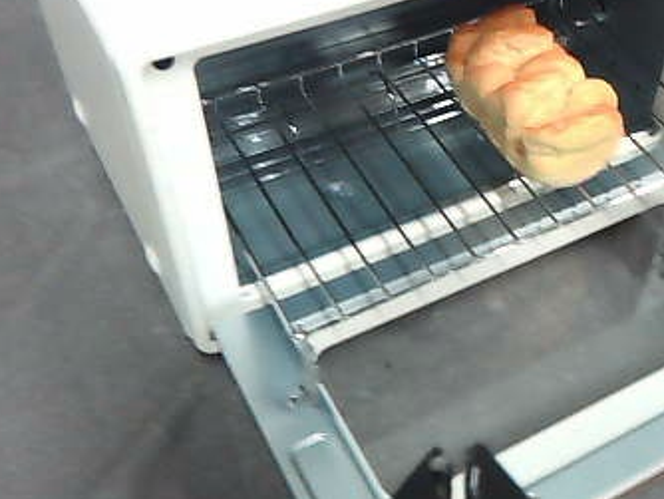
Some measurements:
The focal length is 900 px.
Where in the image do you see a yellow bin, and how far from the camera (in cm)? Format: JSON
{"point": null, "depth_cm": null}
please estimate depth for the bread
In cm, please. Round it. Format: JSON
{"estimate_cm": 42}
